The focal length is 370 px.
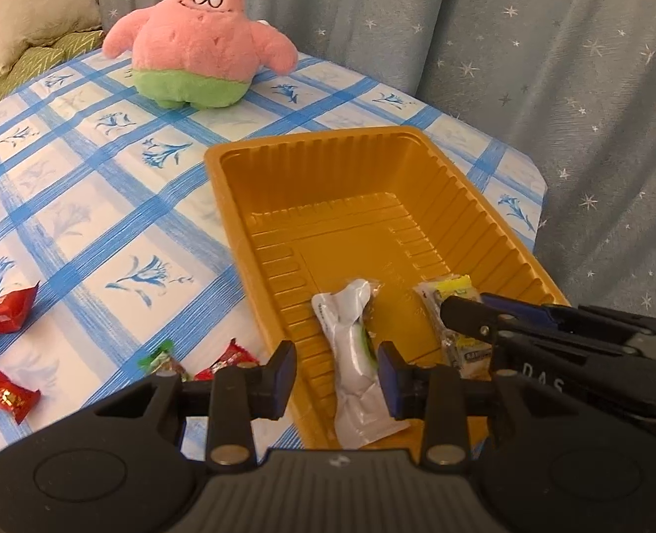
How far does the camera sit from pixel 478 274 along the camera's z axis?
0.297 metres

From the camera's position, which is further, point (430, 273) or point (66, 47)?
point (66, 47)

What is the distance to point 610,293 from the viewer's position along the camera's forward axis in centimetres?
61.5

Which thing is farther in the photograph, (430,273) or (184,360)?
(430,273)

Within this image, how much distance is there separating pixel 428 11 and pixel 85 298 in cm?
57.2

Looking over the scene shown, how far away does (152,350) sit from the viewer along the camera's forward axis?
0.239 m

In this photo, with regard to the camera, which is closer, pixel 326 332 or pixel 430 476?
pixel 430 476

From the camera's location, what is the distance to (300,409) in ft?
0.551

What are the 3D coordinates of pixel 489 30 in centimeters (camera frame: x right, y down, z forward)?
(26.4, -38.8, 47.5)

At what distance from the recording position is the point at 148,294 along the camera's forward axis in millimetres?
265

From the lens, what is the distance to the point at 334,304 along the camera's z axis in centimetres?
25.8

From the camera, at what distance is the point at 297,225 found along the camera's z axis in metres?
0.326

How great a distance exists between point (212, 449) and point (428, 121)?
0.539 metres

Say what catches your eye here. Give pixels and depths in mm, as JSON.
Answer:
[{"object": "silver pouch", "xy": [355, 367], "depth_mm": 229}, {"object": "green-wrapped candy", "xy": [161, 361], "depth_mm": 222}, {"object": "checked tablecloth", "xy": [102, 222], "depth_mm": 298}, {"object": "pink plush star", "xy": [201, 34], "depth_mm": 327}, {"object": "starry curtain", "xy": [572, 69], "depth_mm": 410}, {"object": "orange tray", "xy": [270, 202], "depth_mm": 324}]

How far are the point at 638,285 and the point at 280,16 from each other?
932 millimetres

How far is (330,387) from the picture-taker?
0.242 m

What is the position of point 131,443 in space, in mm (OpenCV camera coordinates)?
(-38, 34, 59)

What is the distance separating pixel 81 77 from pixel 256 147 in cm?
44.7
